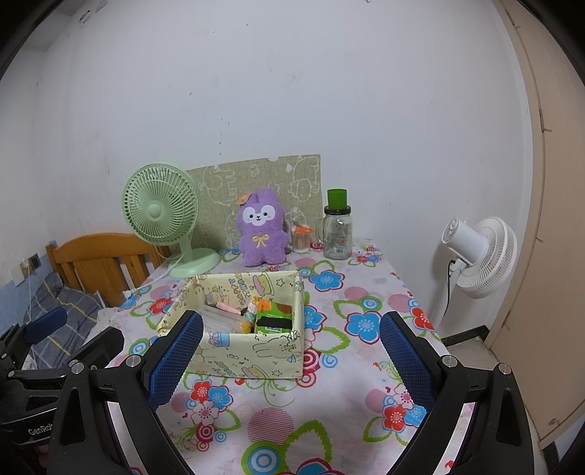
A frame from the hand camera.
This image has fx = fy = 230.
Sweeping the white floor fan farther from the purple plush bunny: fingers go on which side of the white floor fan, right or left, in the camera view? Left
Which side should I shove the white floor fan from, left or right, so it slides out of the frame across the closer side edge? Left
